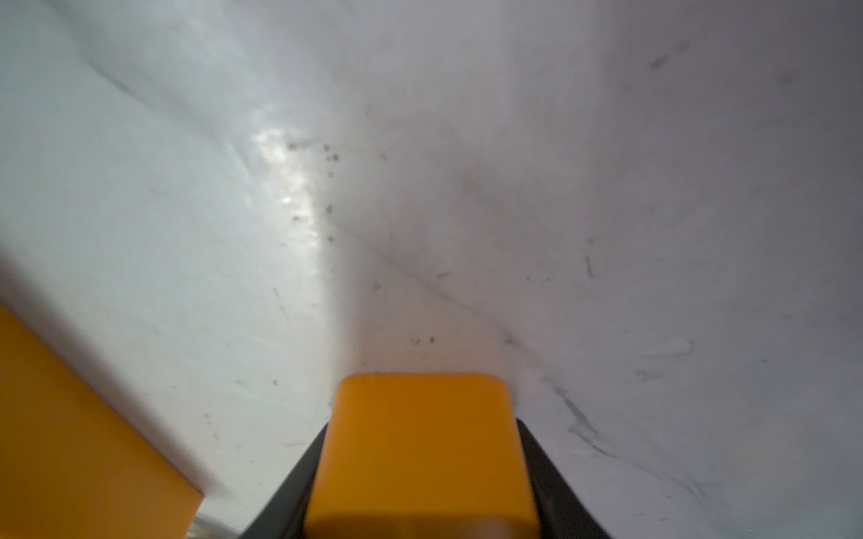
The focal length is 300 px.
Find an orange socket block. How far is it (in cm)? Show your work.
Location: (420, 457)
Edges: (321, 456), (524, 456)
Size in pixels = 524 - 321 = 203 px
Real size ≈ 4.6 cm
Distance from the camera = focal length × real size / size in pixels = 300 × 4.6 / 203 = 6.8 cm
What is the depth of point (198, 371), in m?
0.082
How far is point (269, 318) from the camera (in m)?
0.070
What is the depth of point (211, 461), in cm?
11.4
